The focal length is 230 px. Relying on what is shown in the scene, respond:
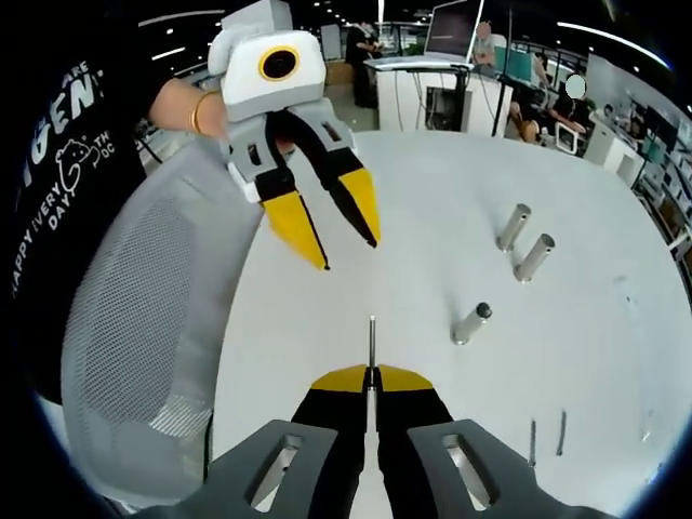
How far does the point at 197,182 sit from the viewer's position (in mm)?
241

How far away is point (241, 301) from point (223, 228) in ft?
0.390

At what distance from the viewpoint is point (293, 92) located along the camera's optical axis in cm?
12.6

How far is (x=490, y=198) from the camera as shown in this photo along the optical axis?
0.306 m

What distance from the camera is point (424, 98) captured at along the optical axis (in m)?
1.469

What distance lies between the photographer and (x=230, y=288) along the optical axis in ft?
0.934

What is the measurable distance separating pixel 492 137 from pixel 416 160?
0.276m

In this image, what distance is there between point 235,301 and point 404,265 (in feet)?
0.663

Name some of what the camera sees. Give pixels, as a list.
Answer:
- cotter pin (372,344)

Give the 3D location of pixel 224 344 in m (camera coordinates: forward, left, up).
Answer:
(0.208, 0.149, -0.089)

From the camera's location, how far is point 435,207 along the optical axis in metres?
0.301

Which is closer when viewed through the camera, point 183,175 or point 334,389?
point 334,389

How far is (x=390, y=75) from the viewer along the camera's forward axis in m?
1.368

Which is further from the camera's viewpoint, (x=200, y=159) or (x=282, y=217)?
(x=200, y=159)

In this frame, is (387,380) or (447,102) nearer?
(387,380)

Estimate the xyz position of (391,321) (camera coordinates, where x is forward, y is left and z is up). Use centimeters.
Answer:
(21.2, -3.0, -5.6)

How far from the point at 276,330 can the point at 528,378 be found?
0.260 m

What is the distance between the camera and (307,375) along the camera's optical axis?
0.614ft
